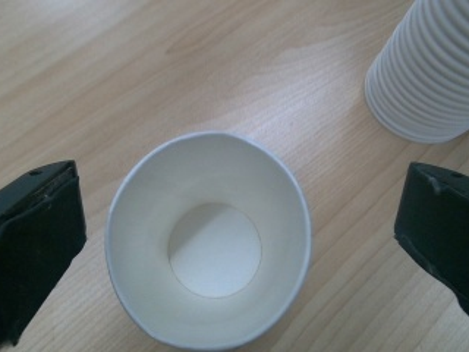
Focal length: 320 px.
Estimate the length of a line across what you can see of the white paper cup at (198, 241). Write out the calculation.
Real size ≈ 7.0 cm
Opposite edges: (106, 241), (309, 241)
Size in the image = 309 − 106 = 203 px
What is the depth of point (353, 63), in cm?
22.1
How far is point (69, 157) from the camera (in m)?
0.207
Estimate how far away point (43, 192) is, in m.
0.075
